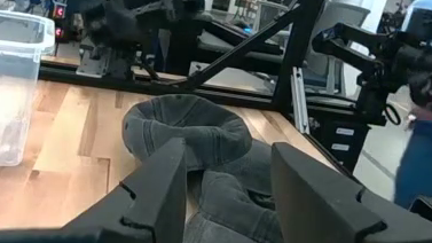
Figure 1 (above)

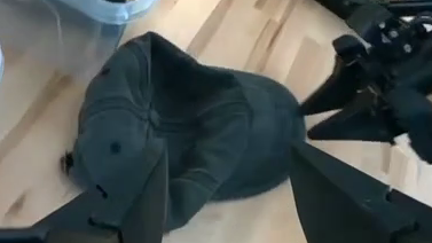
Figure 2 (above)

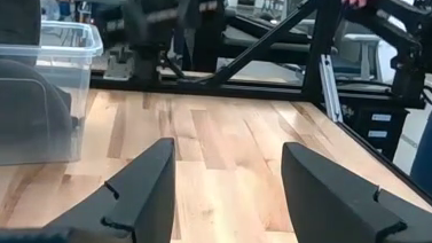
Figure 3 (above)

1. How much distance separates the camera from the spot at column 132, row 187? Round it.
7 cm
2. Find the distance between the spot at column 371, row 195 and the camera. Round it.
8 cm
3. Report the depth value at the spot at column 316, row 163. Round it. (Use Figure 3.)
9 cm
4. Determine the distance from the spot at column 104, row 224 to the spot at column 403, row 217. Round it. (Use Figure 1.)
5 cm
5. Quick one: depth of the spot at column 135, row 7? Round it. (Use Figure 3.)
54 cm
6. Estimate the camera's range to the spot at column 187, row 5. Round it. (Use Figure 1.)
56 cm
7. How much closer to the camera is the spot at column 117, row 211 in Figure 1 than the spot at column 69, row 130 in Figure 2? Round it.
33 cm
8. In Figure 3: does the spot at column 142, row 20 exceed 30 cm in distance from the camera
Yes
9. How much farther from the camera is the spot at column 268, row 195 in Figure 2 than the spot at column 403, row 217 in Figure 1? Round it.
39 cm
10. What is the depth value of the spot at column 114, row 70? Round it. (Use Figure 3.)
81 cm
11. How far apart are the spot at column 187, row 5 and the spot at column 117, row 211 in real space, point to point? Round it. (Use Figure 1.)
53 cm
